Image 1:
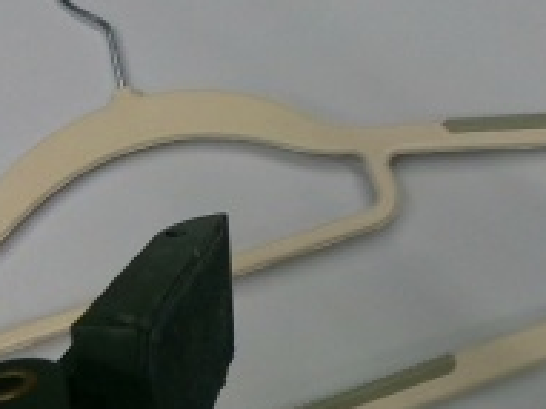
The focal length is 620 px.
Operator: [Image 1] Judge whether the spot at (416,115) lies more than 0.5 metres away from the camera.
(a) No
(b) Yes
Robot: a
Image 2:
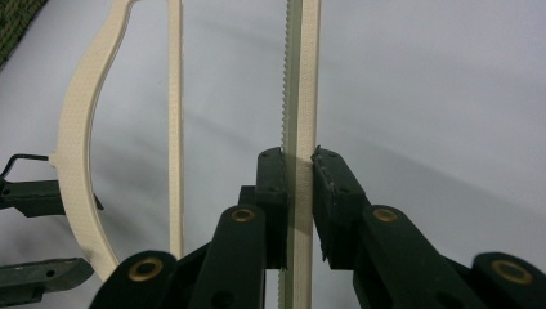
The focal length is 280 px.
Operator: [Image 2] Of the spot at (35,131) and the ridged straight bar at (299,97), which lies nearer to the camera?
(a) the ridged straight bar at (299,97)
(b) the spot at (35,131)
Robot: a
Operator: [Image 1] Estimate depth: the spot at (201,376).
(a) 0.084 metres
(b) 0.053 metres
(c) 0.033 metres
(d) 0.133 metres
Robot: a
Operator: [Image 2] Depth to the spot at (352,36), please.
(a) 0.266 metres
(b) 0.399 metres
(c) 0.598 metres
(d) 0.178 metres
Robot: d
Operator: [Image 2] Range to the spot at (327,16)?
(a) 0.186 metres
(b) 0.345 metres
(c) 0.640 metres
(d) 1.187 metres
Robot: a
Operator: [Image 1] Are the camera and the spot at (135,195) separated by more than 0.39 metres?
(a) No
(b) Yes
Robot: a
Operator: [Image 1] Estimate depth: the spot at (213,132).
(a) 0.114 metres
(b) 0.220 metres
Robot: b
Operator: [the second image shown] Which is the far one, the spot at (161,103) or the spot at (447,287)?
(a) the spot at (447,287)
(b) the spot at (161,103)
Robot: b
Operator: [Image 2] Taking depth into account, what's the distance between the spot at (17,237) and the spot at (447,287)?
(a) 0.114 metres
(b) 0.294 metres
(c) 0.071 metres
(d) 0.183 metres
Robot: b
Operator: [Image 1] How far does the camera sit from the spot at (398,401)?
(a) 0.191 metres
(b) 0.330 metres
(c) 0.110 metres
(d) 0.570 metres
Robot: a
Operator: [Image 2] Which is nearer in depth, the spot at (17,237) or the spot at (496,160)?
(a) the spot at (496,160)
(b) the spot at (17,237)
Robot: a
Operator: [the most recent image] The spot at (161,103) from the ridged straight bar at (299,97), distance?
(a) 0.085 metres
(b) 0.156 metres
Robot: b
